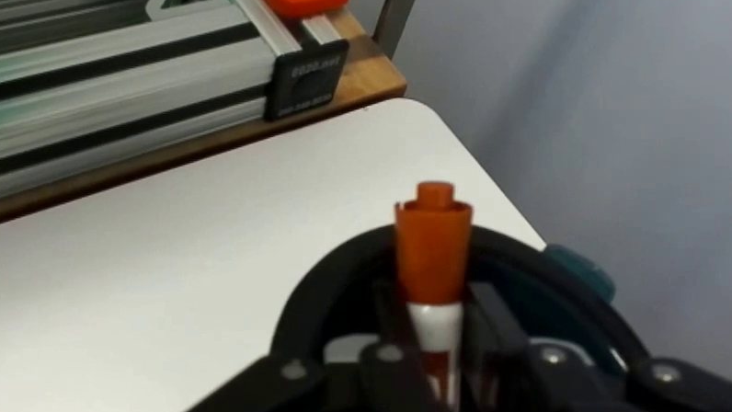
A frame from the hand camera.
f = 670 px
Operator: Need to know how much deeper pixel x=40, y=338 is than the marker at pixel x=434, y=253.
Robot: about 5.9 cm
Operator: Checking: how far is pixel x=91, y=202 from my camera right now?
Robot: about 26.2 cm
Operator: which is nearer, pixel x=526, y=58 or pixel x=15, y=172
Robot: pixel x=15, y=172
